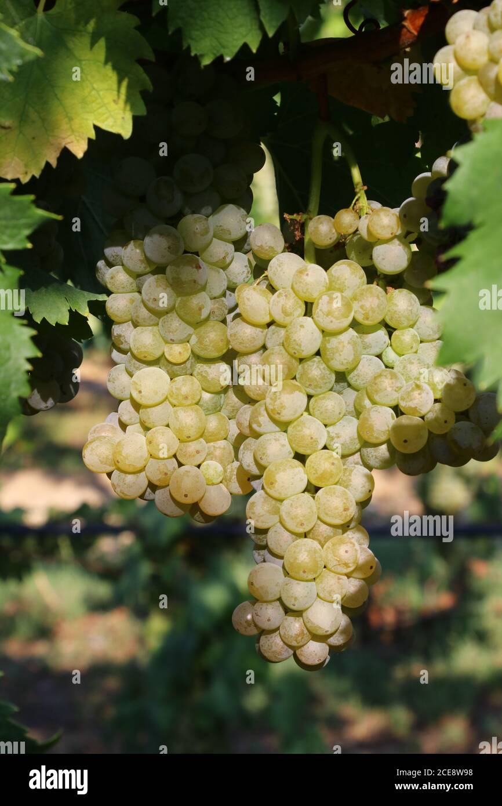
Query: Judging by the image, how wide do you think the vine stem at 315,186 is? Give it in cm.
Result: 0.4 cm
